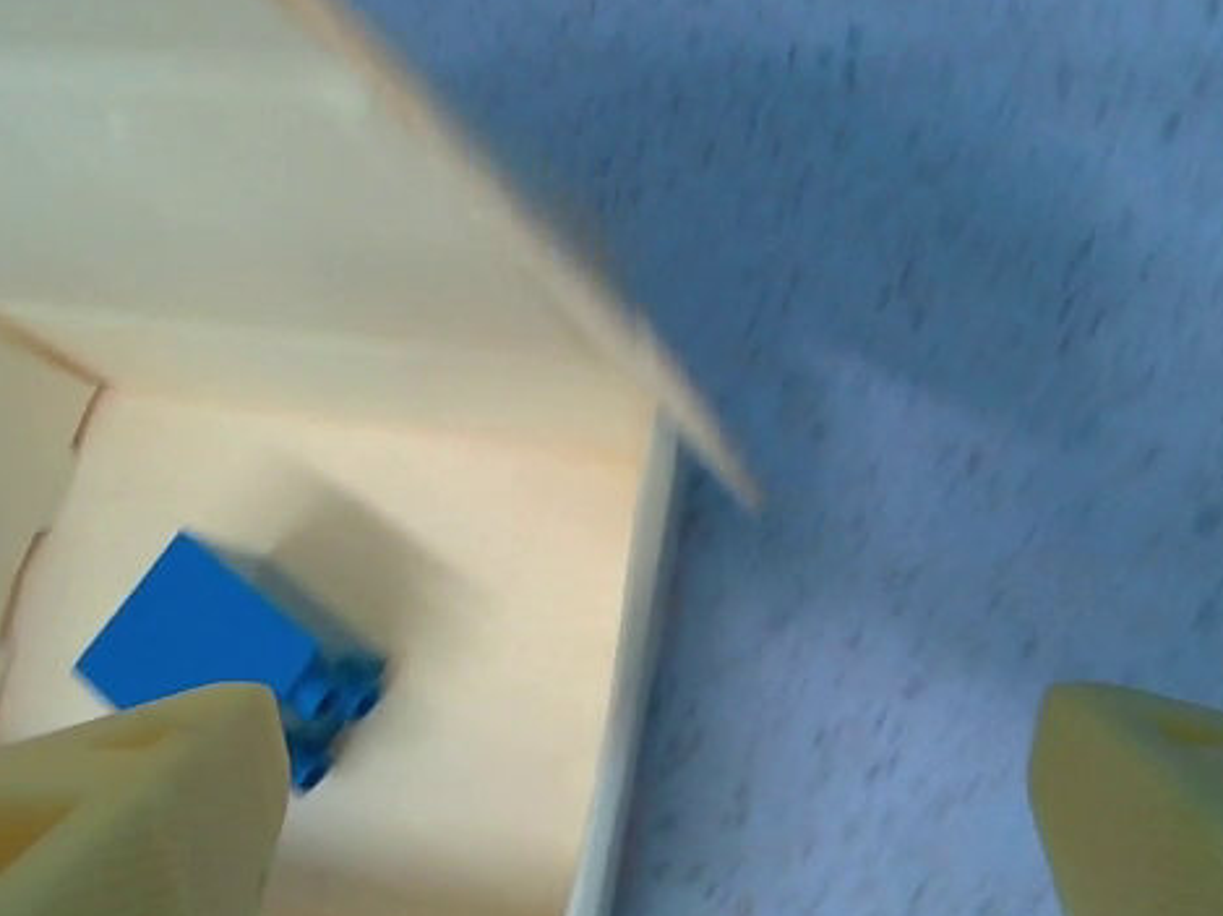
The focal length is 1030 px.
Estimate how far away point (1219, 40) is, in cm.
22.2
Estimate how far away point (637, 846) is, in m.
0.191
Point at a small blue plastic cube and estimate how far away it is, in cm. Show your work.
Position in the image: (215, 617)
Edge pixels: (134, 592), (338, 741)
Size in the image = sqrt((338 - 134)^2 + (741 - 592)^2) = 253 px
Real size ≈ 4.9 cm
Distance from the camera = focal length * real size / size in the image = 1030 * 4.9 / 253 = 19.9 cm
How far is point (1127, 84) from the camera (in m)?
0.223
